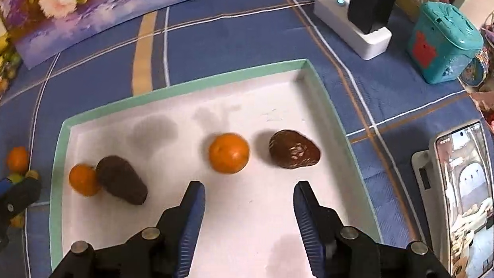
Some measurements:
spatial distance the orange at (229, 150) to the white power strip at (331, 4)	242mm
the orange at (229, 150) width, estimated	34mm
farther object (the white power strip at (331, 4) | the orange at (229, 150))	The white power strip
